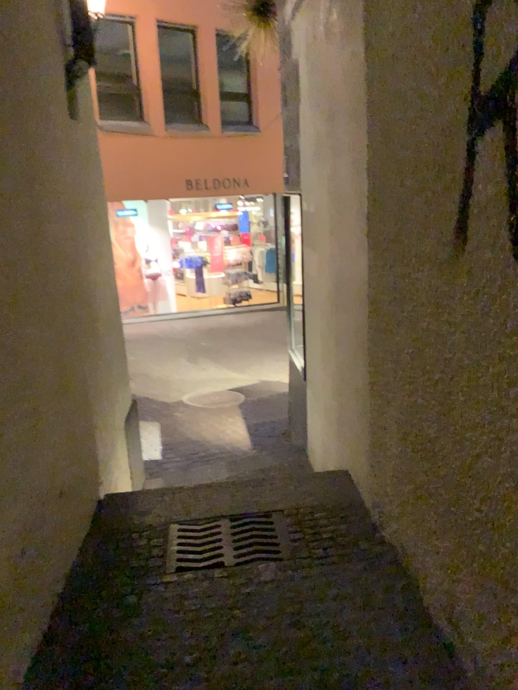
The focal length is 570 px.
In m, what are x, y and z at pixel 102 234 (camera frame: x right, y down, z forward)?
(-0.91, -0.61, 3.38)

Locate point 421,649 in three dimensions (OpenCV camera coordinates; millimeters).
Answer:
(503, 965, 1775)

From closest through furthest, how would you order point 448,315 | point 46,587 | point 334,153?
point 448,315, point 46,587, point 334,153

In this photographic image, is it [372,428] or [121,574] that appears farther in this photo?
[372,428]

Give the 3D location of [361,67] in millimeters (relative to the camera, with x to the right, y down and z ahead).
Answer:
(416, -1085, 2307)

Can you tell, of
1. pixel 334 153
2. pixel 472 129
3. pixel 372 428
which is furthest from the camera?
pixel 334 153

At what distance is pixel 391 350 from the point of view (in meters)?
2.17

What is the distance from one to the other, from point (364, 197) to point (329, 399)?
1.40 meters

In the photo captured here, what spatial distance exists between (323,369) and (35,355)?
187 centimetres

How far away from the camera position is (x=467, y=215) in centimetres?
141

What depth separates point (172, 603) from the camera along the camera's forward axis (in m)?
2.06

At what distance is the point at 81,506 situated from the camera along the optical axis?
2461 mm

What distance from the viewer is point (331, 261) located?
10.2 ft

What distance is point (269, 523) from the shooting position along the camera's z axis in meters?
2.59

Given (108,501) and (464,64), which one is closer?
(464,64)

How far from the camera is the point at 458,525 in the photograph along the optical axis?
1.60m

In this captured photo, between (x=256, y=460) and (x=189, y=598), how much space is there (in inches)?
99.0

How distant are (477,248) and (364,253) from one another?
3.95 ft

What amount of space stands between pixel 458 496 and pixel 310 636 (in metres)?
0.72

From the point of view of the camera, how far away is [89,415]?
8.97ft

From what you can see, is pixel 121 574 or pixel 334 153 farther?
pixel 334 153

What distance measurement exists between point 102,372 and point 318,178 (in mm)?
1768

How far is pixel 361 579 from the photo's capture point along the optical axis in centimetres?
214
